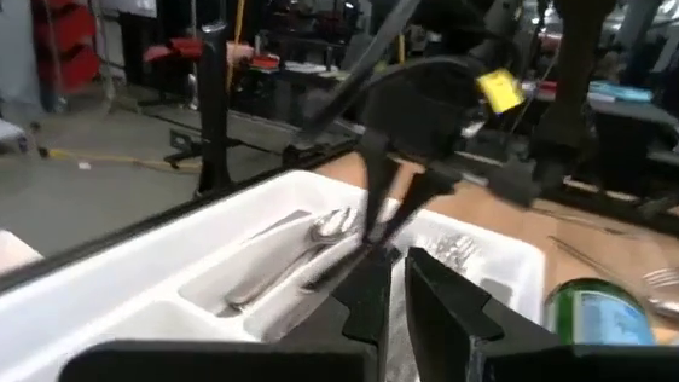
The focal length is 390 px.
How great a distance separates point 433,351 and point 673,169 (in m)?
1.124

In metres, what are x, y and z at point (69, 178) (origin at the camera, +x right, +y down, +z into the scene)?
(-1.727, -0.081, 2.538)

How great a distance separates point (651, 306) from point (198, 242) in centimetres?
47.8

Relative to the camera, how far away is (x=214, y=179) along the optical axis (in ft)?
8.257

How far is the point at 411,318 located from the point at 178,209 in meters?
0.397

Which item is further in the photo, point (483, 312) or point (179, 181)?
point (179, 181)

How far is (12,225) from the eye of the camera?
1.946 metres

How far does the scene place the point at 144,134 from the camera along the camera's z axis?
3.526 meters

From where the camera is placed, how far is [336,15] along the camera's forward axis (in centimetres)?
377.9

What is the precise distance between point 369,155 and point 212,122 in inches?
89.06

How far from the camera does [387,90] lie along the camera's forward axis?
0.791 ft

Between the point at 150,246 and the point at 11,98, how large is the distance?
4.277 meters

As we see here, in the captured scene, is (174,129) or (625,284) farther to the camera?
(174,129)

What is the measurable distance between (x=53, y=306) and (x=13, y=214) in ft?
7.601

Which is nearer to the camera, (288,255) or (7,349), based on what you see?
(7,349)

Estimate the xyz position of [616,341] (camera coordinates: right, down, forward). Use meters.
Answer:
(0.172, 0.093, 0.234)

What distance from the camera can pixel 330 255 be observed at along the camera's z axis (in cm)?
36.7

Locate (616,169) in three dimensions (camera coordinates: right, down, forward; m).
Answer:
(0.692, -0.053, 0.948)

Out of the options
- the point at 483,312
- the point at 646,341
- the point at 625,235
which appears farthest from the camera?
the point at 625,235

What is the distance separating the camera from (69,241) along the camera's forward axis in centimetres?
187.3

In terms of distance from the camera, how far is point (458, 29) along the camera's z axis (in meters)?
0.259

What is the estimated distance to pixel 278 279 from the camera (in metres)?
0.357

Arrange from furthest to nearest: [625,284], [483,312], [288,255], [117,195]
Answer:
1. [117,195]
2. [625,284]
3. [288,255]
4. [483,312]
